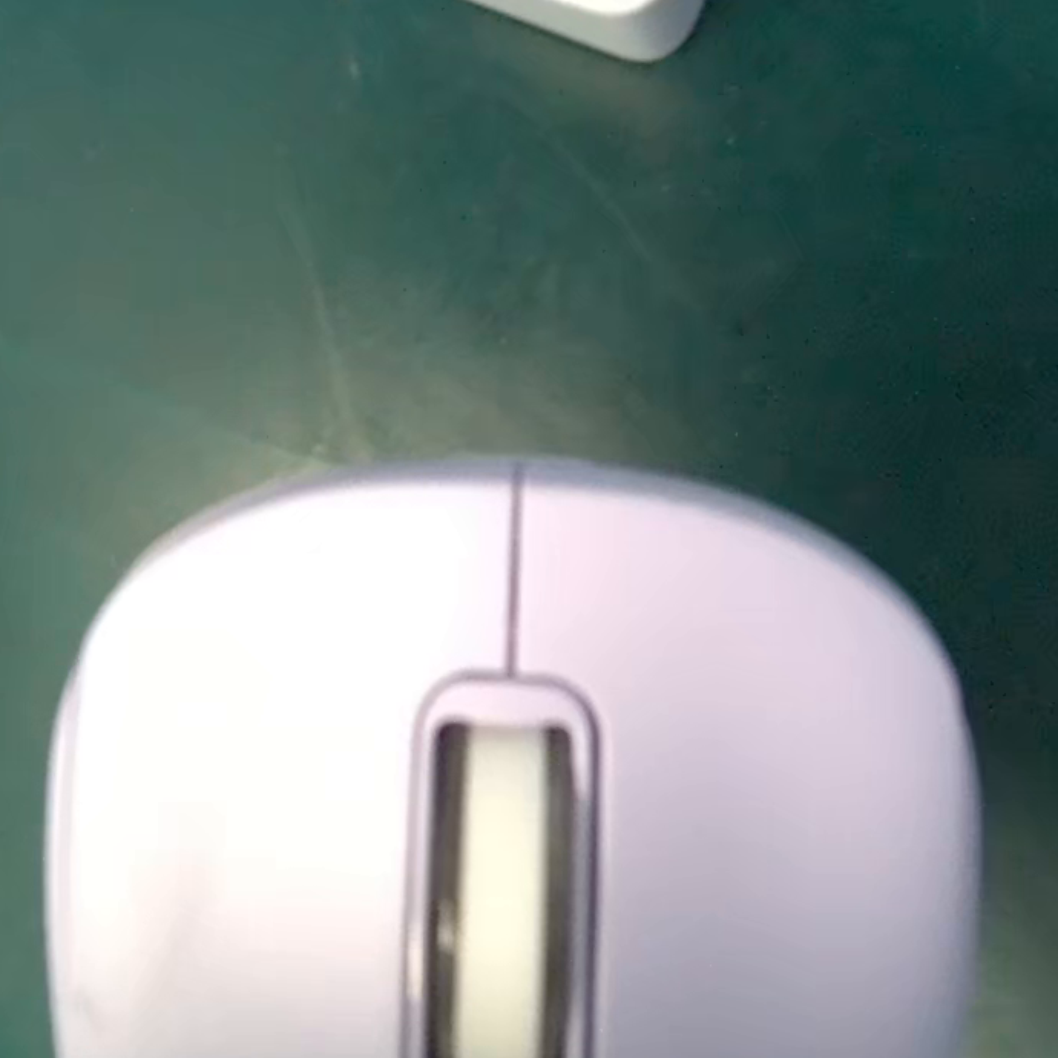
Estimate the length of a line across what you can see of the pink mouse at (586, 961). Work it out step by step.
Real size ≈ 5.7 cm
Edge pixels: (48, 961), (969, 961)
Apparent size = 969 - 48 = 921 px
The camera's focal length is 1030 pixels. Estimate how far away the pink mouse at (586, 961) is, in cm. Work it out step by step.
Depth = focal length * real size / apparent size = 1030 * 5.7 / 921 = 6.4 cm
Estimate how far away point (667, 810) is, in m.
0.06
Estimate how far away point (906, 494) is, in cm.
13.9
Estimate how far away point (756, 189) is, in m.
0.14
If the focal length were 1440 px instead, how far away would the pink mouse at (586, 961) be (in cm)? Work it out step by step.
Depth = focal length * real size / apparent size = 1440 * 5.7 / 921 = 8.9 cm
